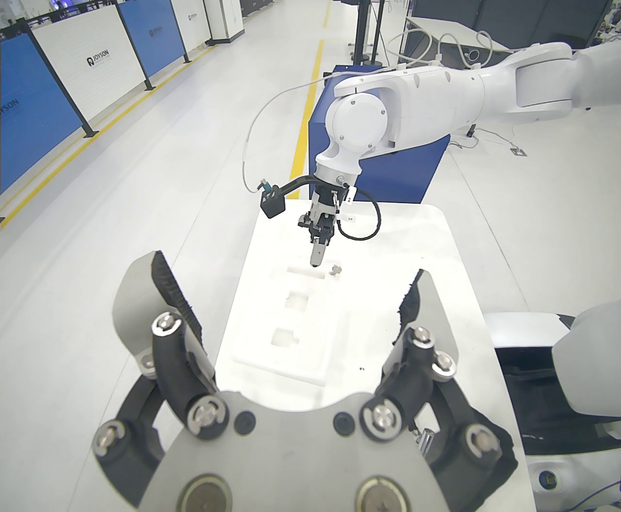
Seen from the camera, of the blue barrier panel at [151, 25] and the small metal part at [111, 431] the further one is the blue barrier panel.
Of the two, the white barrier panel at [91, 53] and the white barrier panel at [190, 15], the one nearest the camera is the white barrier panel at [91, 53].
